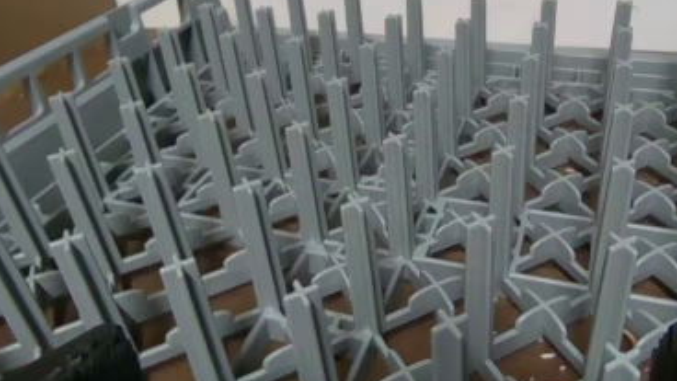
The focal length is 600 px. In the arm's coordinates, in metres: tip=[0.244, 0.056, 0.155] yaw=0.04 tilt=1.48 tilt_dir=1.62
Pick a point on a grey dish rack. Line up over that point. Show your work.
Grey dish rack: at (446, 181)
Going straight down, the gripper lands: below the image
Error right in the image ≈ 0.031 m
Error up in the image ≈ 0.262 m
Image right, in the arm's axes = (cos(yaw), sin(yaw)) = (cos(0.04), sin(0.04)) = (0.999, 0.040)
Image up, in the arm's axes = (-sin(yaw), cos(yaw)) = (-0.040, 0.999)
Move = error right × image right + error up × image up = 0.031 × (0.999, 0.040) + 0.262 × (-0.040, 0.999) = (0.020, 0.263) m
New position = tip + move = (0.244, 0.056) + (0.020, 0.263) = (0.264, 0.319) m
Length of the move = √(0.020² + 0.263²) = 0.264 m
Lined up to begin with (within 0.02 m)? 0.264 ≥ 0.02, so no
